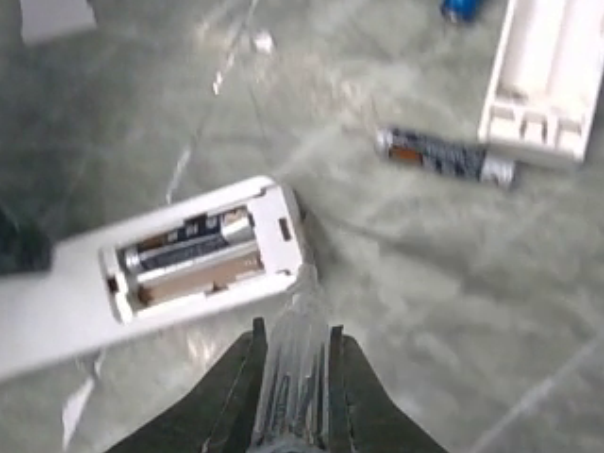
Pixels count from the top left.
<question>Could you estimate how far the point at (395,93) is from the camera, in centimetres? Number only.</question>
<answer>23.4</answer>
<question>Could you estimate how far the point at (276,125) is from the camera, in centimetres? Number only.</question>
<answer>24.2</answer>
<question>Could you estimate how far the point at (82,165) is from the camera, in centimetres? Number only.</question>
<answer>25.7</answer>
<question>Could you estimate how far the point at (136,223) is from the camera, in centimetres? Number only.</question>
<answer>23.1</answer>
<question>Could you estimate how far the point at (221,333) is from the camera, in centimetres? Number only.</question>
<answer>24.4</answer>
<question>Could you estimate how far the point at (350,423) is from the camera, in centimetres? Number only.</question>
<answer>9.5</answer>
